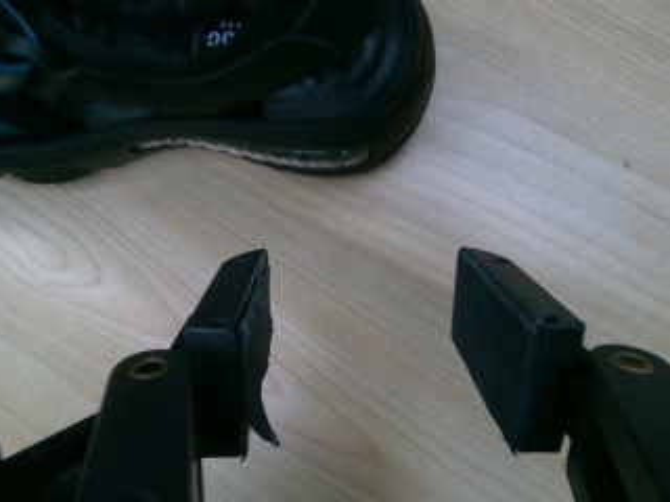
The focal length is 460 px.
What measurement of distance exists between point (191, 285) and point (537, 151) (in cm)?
13.3

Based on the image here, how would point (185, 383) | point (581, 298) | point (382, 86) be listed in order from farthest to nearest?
point (581, 298) > point (382, 86) > point (185, 383)

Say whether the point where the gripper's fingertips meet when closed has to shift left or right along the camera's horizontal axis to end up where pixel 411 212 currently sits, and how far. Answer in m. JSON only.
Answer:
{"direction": "right", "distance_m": 0.021}

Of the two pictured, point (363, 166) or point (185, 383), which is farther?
point (363, 166)

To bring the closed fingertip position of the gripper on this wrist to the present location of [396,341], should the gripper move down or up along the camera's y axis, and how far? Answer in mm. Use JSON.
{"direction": "down", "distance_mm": 25}

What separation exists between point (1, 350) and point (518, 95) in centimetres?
21.0

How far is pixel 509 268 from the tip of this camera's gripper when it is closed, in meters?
0.04

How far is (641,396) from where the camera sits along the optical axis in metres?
0.06

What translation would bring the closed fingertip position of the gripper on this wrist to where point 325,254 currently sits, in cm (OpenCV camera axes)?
(-1.0, -0.5, 4.9)

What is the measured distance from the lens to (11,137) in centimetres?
14.3

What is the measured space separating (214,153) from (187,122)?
0.03 meters

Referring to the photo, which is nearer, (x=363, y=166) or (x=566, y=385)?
(x=566, y=385)

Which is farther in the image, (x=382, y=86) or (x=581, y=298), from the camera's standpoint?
(x=581, y=298)

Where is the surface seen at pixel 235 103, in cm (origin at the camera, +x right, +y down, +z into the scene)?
(-2.6, -3.9, 12.0)

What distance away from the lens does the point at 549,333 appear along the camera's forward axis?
0.07 m

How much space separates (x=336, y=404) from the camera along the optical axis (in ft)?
0.51

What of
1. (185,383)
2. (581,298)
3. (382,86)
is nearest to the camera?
(185,383)

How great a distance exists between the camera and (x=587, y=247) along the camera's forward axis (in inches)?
6.27

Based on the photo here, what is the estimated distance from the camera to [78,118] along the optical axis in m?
0.14

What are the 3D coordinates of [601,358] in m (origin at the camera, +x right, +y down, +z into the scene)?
(0.040, 0.016, 0.069)

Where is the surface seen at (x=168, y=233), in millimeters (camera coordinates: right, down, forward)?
(-61, -7, 165)

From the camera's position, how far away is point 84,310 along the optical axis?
16.3cm

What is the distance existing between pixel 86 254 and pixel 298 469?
108 mm

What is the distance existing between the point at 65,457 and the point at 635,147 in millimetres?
187

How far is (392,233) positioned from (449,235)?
20 mm

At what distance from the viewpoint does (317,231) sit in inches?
6.42

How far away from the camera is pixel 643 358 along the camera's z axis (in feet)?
0.23
